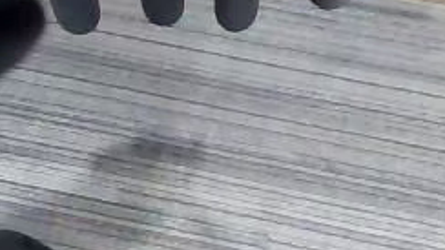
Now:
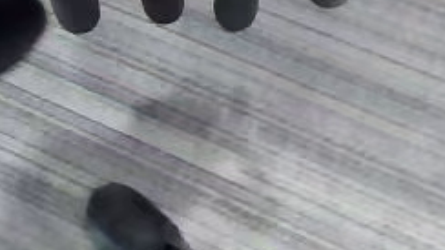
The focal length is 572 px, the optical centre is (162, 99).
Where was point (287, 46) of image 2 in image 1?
[144, 64]
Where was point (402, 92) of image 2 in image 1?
[255, 85]
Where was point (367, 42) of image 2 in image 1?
[216, 47]
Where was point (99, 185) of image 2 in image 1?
out of view
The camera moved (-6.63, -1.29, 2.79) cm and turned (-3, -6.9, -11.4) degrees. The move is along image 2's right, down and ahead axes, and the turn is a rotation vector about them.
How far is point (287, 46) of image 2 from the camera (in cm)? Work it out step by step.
Same point in image 1: (144, 64)
Lens distortion: small
With the camera's turn undone = (144, 64) rotated by (3, 6.9, 11.4) degrees = (223, 38)
Parallax in x = 223 - 287 = -64 px
Pixels from centre = 223 - 162 = 61 px
Depth = (focal length * move right - pixels from centre * move ahead) / parallax = (572 * (-6.63) - 61 * 2.79) / (-64) = (-3792.36 - 170.19) / (-64) = -3962.55 / (-64) = 61.9 cm
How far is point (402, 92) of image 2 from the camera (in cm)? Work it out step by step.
Same point in image 1: (255, 85)
Lens distortion: small
With the camera's turn undone = (255, 85) rotated by (3, 6.9, 11.4) degrees = (331, 81)
Parallax in x = 331 - 402 = -71 px
Pixels from centre = 331 - 162 = 169 px
Depth = (focal length * move right - pixels from centre * move ahead) / parallax = (572 * (-6.63) - 169 * 2.79) / (-71) = (-3792.36 - 471.51) / (-71) = -4263.87 / (-71) = 60.1 cm
